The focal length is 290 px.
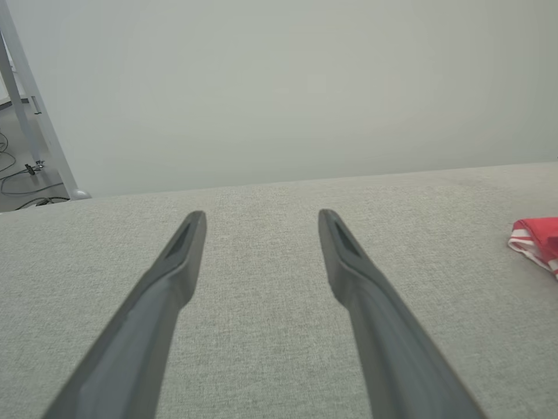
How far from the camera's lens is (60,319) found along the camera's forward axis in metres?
0.203

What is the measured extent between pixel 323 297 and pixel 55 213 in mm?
348

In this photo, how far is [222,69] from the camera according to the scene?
0.499 metres

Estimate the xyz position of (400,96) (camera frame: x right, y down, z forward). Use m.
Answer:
(0.237, -0.222, 0.570)

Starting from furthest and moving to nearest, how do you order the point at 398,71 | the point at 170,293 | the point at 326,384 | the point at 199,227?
the point at 398,71
the point at 326,384
the point at 199,227
the point at 170,293

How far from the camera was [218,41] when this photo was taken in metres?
0.472

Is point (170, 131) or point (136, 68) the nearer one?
point (136, 68)

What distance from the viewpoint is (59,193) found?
107.4 cm

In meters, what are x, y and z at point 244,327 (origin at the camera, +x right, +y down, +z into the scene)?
(-0.025, 0.084, 0.204)

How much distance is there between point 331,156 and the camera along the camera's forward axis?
0.627m

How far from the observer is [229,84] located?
1.690 feet

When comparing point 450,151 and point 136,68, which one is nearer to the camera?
point 136,68

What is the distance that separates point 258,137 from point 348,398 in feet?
1.625

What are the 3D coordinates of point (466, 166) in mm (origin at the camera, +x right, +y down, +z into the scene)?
(430, -101, 683)

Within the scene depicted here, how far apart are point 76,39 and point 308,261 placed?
0.539 m

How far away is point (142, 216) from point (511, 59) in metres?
0.715

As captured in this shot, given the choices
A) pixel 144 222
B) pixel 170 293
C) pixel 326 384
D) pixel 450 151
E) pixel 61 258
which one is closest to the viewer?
pixel 170 293

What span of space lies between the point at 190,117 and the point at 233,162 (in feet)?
0.420

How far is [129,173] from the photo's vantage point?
0.597m

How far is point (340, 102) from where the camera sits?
56.3 cm

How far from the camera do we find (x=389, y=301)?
2.76 inches

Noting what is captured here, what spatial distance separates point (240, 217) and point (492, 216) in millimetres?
274

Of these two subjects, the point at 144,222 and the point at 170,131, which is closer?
the point at 144,222
